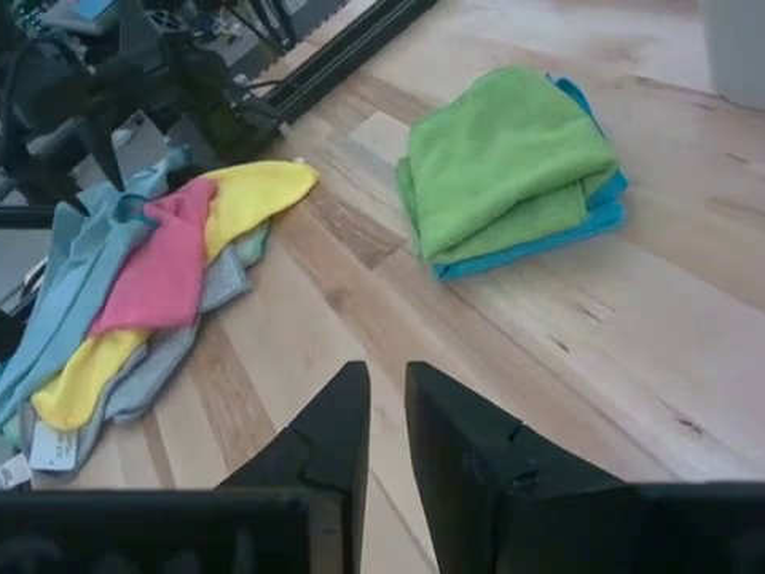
Q: Which side edge of the image is the teal cloth located at (96, 239) close to, left or right?
A: left
Q: Poking the teal cloth located at (96, 239) so it moves away from the image's vertical centre line: right or left side?
A: right
